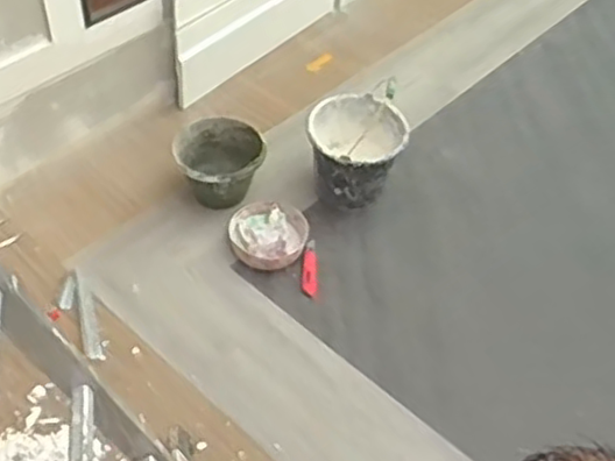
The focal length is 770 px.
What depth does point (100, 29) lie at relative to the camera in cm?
192.6

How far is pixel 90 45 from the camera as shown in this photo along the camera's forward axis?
1920 mm

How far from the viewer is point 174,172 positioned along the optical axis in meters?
2.026

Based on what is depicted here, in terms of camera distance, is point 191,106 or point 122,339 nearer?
point 122,339

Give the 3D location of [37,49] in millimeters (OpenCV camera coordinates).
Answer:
(-644, -433, 1824)

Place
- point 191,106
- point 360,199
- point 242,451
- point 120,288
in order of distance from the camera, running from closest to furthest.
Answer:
point 242,451 → point 120,288 → point 360,199 → point 191,106

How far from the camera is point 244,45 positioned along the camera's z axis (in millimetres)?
2454

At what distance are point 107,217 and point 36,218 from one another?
0.570ft

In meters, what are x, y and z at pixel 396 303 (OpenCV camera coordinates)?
(0.222, 0.182, 1.943)

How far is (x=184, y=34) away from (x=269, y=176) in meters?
0.563

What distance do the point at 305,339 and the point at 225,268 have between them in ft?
0.888

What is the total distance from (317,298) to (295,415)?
350 millimetres

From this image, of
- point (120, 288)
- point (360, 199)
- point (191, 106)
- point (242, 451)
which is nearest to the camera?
point (242, 451)

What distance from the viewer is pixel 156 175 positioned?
2024 millimetres

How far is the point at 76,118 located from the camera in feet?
6.534

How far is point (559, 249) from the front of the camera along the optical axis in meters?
1.982

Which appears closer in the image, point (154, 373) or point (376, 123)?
point (154, 373)

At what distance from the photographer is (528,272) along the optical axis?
1992 mm

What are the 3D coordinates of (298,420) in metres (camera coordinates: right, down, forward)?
(-0.019, 0.402, 1.633)

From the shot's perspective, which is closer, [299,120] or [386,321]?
[386,321]

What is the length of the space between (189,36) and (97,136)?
0.499 meters

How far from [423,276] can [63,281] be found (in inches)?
35.05

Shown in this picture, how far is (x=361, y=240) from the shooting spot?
199.8cm
